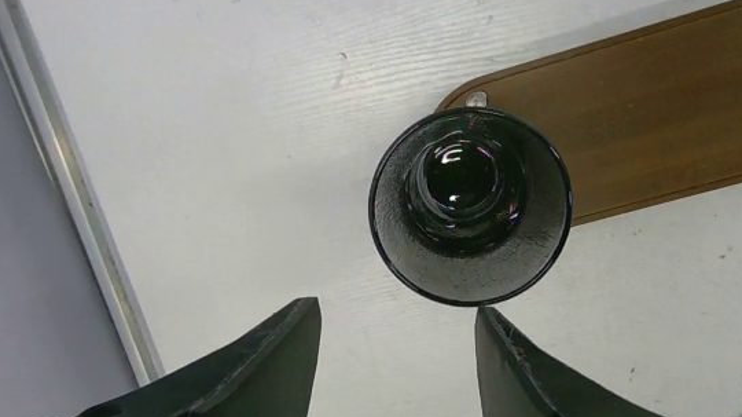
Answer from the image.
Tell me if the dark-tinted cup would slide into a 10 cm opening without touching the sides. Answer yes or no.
Yes.

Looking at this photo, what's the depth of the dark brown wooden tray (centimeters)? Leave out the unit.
30.1

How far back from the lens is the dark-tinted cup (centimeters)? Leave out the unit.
31.9

